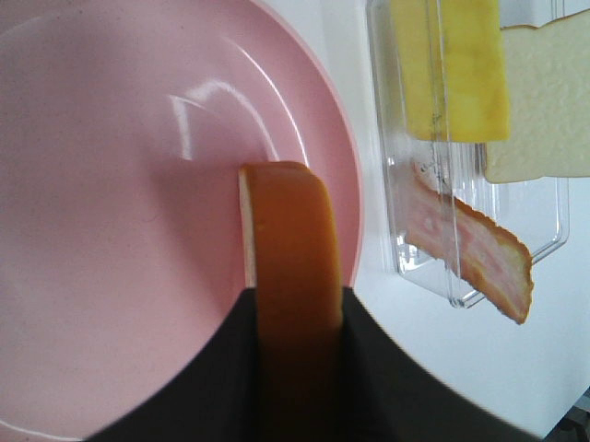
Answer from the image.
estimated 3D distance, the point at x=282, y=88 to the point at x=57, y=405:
16.5 cm.
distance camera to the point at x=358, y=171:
22.7 cm.
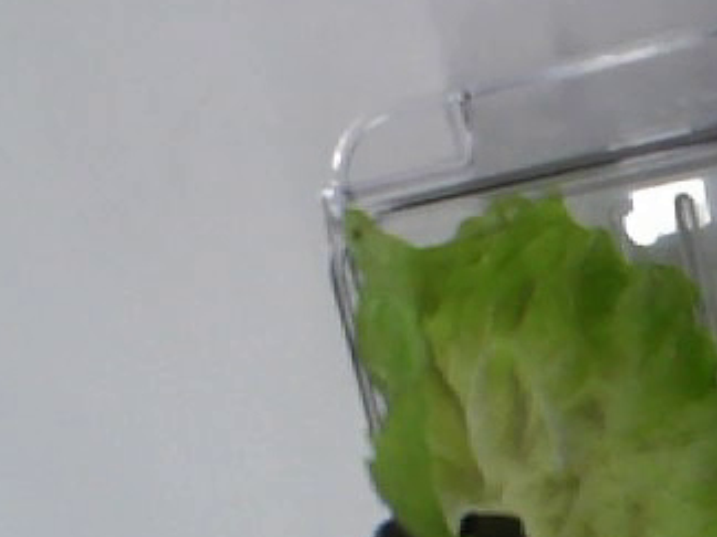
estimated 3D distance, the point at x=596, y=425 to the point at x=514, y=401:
1.5 cm.
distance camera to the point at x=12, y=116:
21.4 cm.
